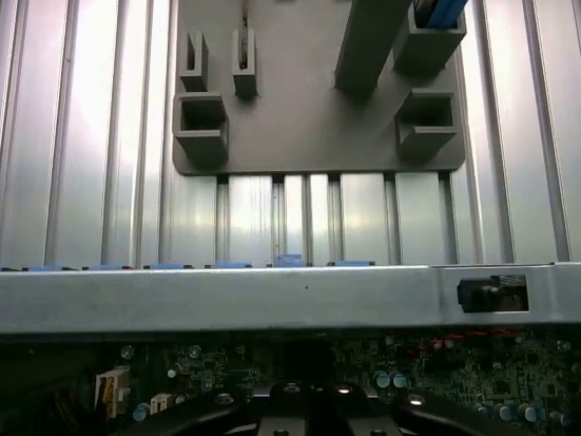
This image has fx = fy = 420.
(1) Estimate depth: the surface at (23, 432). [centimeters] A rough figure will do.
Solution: 18 centimeters or so.
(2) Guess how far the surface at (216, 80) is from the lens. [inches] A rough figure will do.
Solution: Depth: 12 inches.
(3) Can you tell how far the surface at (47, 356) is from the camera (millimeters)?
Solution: I'd say 195 millimeters.
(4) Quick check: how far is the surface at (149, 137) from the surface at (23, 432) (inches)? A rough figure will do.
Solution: ~8 inches
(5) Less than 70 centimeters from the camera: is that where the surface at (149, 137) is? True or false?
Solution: true
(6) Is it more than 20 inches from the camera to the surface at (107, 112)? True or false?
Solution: false
